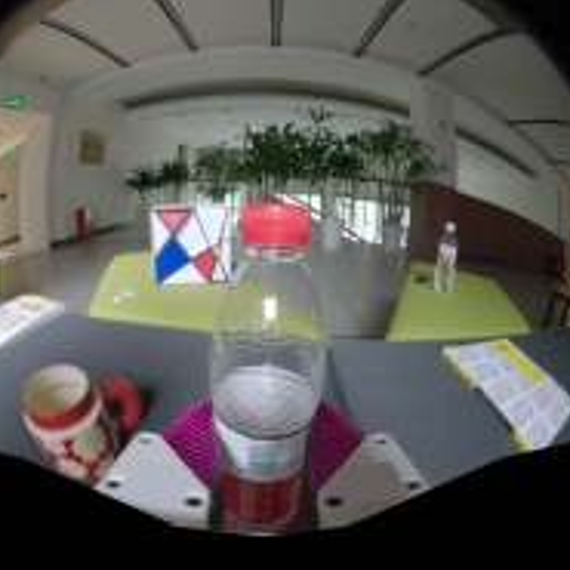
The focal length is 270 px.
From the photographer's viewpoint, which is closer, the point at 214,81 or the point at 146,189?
the point at 214,81

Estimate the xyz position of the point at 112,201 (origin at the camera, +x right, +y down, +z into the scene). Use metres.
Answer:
(-3.714, -1.862, 4.802)

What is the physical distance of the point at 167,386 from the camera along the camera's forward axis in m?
0.32

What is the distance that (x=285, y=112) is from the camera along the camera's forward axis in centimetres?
558.6

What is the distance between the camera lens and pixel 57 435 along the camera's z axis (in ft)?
0.41

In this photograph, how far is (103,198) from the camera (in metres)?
4.43

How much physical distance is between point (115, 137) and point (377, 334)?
6.12m

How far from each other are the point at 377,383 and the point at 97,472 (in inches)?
14.66

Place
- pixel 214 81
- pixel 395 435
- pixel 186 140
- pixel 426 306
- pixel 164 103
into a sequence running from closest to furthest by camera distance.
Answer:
pixel 395 435, pixel 426 306, pixel 214 81, pixel 164 103, pixel 186 140

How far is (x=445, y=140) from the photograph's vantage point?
3.29 m

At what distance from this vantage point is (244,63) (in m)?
3.18

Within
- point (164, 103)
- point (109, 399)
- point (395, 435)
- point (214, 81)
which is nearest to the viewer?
point (109, 399)

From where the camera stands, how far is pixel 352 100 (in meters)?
4.52

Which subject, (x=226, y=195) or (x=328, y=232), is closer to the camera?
(x=328, y=232)

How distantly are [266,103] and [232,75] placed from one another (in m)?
1.52

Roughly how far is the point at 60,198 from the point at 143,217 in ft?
7.64

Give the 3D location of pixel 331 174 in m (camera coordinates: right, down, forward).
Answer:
(0.649, -1.506, 3.425)

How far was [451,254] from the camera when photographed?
2.480 ft

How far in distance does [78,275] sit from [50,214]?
2420mm

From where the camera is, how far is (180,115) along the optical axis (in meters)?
5.33

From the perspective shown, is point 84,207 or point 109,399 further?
point 84,207

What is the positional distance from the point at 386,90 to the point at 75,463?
5.70 m

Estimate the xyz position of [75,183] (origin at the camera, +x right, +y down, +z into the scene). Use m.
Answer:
(-3.725, -1.899, 3.487)
